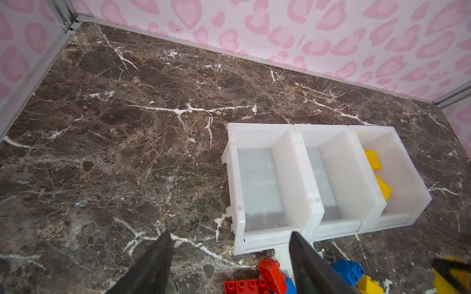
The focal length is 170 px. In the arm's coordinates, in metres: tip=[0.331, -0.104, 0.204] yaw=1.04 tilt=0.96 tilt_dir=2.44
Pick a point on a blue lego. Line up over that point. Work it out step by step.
Blue lego: pixel (349, 270)
Going straight down, the gripper lands at: (202, 237)
Error right in the picture ≈ 0.230 m
Error up in the picture ≈ -0.044 m
Picture right, in the arm's axes = (cos(yaw), sin(yaw)) = (cos(1.04), sin(1.04)) = (0.506, 0.862)
Picture up, in the arm's axes = (-sin(yaw), cos(yaw)) = (-0.862, 0.506)
Move = error right · picture right + error up · picture up = 0.230 · (0.506, 0.862) + (-0.044) · (-0.862, 0.506) = (0.154, 0.176) m
New position = tip + move = (0.331, -0.104) + (0.154, 0.176) = (0.485, 0.072) m
Distance to move = √(0.154² + 0.176²) = 0.234 m
Already lined up (within 0.02 m)? 0.234 ≥ 0.02, so no
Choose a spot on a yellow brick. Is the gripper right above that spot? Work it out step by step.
Yellow brick: pixel (378, 166)
Going straight down, the gripper lands at: (202, 237)
Error right in the picture ≈ 0.364 m
Error up in the picture ≈ 0.124 m
Picture right, in the arm's axes = (cos(yaw), sin(yaw)) = (cos(1.04), sin(1.04)) = (0.506, 0.862)
Picture up, in the arm's axes = (-sin(yaw), cos(yaw)) = (-0.862, 0.506)
Move = error right · picture right + error up · picture up = 0.364 · (0.506, 0.862) + 0.124 · (-0.862, 0.506) = (0.077, 0.377) m
New position = tip + move = (0.331, -0.104) + (0.077, 0.377) = (0.408, 0.273) m
Distance to move = √(0.077² + 0.377²) = 0.385 m
Lined up (within 0.02 m)? 0.385 ≥ 0.02, so no
